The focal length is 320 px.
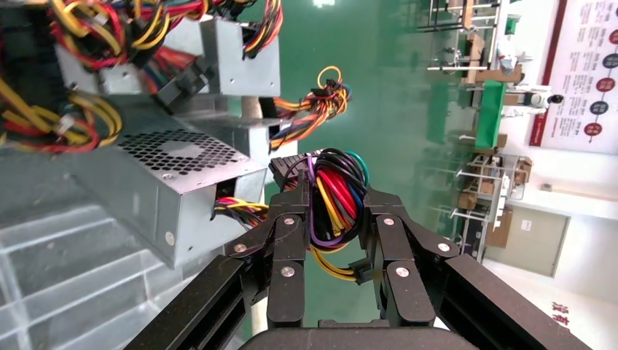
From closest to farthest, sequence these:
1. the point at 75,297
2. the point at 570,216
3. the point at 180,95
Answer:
1. the point at 180,95
2. the point at 75,297
3. the point at 570,216

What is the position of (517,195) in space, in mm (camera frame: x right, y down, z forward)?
(5252, 420, 8041)

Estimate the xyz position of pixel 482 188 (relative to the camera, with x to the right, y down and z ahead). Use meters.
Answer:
(4.244, 0.245, 7.813)

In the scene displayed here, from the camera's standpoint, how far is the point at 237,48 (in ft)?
1.028

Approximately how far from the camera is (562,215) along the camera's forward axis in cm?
748.6

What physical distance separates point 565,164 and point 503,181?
1.804 m

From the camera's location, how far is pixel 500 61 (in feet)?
14.344

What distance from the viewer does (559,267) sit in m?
7.639

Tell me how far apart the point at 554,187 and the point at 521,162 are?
0.998m

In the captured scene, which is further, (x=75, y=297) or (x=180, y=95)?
(x=75, y=297)

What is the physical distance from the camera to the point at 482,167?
7772mm

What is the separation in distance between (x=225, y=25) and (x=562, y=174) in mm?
9876

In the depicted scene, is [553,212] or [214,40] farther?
[553,212]

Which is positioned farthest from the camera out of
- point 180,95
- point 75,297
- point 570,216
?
point 570,216

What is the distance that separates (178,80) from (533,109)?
927.9cm

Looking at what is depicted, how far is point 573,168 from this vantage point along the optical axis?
303.71 inches

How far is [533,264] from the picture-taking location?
796.9cm

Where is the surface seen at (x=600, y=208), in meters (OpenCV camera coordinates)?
(6.593, 0.675, 7.178)

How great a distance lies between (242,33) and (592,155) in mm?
9877

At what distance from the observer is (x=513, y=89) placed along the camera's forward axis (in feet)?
25.074

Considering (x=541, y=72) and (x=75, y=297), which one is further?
(x=541, y=72)

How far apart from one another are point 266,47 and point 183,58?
0.374 ft

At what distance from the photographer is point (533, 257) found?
26.057 feet
